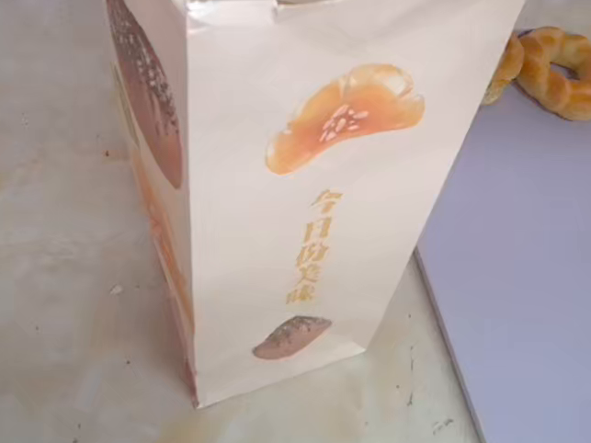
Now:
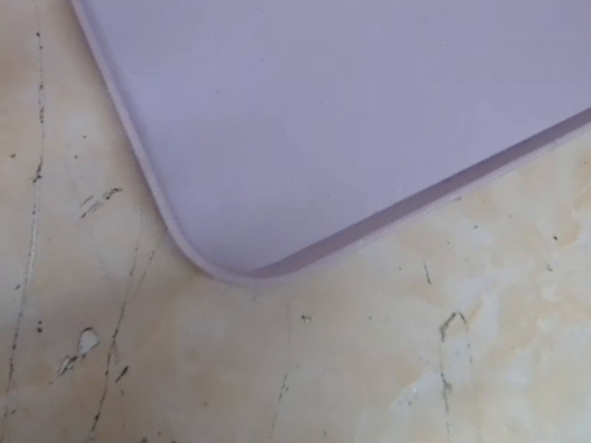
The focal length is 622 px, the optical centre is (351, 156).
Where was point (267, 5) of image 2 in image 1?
[534, 322]
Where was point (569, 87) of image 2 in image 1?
out of view
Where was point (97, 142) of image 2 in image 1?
[441, 389]
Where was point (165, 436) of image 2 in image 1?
out of view
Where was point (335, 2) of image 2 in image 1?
[574, 328]
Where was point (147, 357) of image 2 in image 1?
out of view
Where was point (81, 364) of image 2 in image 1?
out of view
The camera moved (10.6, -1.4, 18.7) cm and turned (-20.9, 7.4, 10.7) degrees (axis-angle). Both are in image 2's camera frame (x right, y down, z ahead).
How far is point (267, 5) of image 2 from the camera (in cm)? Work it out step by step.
In image 1: (534, 322)
Lens distortion: small, but non-square pixels can throw off triangulation
Depth by eye ≈ 25.9 cm
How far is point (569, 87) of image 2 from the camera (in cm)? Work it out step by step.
In image 1: out of view, so can't triangulate
Depth by eye ≈ 28.0 cm
